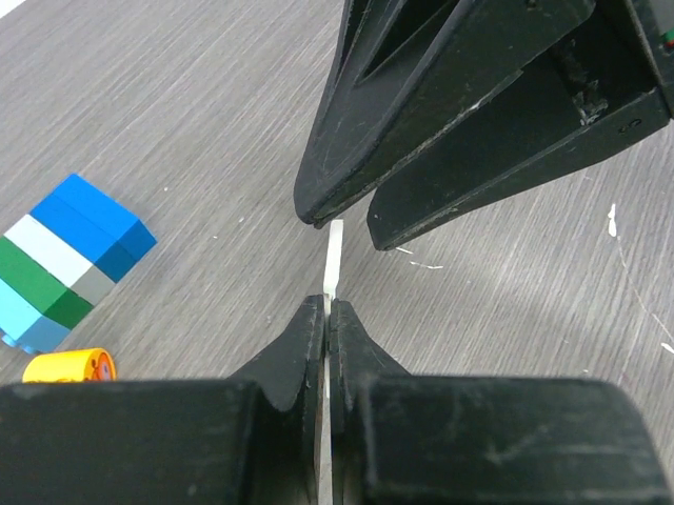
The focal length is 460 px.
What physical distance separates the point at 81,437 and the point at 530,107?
0.381 ft

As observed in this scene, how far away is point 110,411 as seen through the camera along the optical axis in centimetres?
3.3

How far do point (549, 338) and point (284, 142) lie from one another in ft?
0.751

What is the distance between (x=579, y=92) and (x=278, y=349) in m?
0.092

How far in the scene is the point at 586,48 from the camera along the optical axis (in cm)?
10.7

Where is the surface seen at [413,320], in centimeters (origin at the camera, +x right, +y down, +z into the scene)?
(4.7, 4.2, 28.4)

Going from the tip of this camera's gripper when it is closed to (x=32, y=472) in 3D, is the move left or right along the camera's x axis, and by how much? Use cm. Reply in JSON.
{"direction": "left", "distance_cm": 1.7}

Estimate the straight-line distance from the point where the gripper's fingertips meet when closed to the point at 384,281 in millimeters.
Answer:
151

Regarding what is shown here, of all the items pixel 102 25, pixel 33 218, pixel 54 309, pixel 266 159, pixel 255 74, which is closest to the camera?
pixel 54 309

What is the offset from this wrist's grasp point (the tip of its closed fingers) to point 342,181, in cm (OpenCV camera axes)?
(0.6, -3.6, -4.1)

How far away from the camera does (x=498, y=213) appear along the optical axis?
12.47 inches

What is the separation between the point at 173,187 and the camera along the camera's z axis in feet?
1.090

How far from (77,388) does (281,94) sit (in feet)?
1.201

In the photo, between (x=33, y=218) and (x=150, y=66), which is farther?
(x=150, y=66)

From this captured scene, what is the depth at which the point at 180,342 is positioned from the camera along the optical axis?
28.0cm

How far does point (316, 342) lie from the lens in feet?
0.360

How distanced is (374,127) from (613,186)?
29.2 centimetres

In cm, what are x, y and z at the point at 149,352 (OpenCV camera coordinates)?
(-11.6, 6.2, 27.8)

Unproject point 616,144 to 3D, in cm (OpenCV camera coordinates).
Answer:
(7.0, -2.7, 11.3)

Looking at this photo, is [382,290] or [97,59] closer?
[382,290]

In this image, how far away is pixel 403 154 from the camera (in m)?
0.103

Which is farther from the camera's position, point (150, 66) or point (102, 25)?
point (102, 25)

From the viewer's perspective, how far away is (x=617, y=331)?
0.909ft

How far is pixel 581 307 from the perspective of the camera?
0.285 metres

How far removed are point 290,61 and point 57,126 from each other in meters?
0.197

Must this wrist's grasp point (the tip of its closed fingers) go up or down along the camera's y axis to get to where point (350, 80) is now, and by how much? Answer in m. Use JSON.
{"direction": "up", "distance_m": 0.062}

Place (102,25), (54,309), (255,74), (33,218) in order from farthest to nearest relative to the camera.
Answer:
(102,25)
(255,74)
(33,218)
(54,309)
